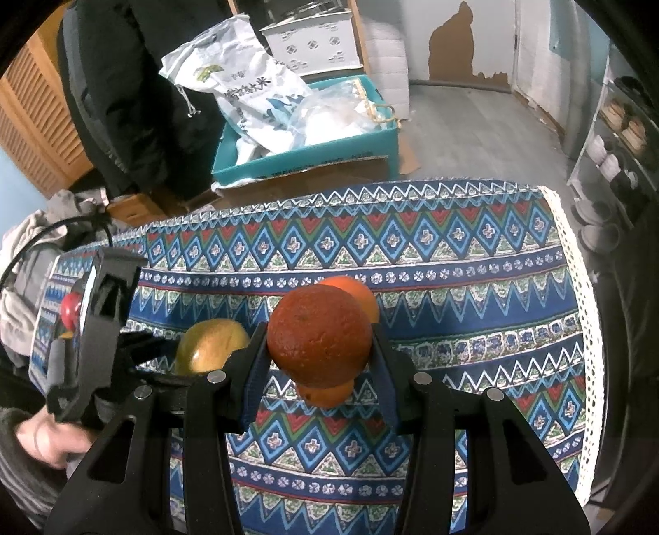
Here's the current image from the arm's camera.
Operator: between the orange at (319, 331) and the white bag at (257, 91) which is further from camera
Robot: white bag
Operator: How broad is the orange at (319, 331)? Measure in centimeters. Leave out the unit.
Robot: 4.3
